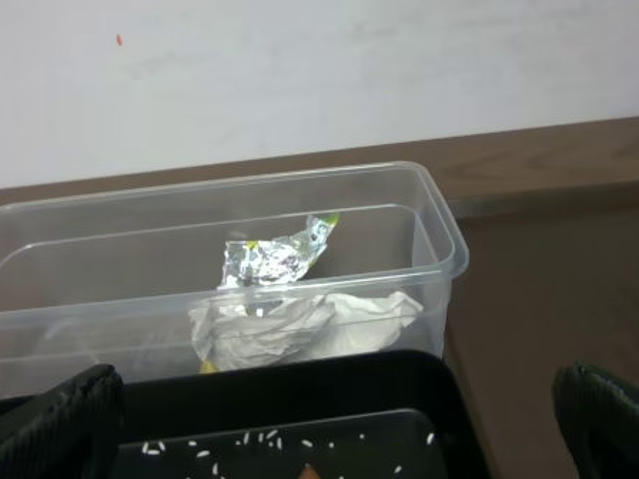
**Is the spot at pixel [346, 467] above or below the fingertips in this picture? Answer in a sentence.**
The spot at pixel [346, 467] appears below the fingertips in the picture.

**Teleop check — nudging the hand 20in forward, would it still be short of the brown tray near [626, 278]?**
No.

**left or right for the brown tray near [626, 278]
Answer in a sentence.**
To grasp the brown tray near [626, 278], the jaws have to slide right.

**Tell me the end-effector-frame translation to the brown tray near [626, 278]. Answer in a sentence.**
The hand-frame displacement from the fingertips to the brown tray near [626, 278] is 8.8in right, 4.8in down and 9.0in forward.

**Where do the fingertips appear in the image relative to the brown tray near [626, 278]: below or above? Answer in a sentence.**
In the image, the fingertips are below the brown tray near [626, 278].

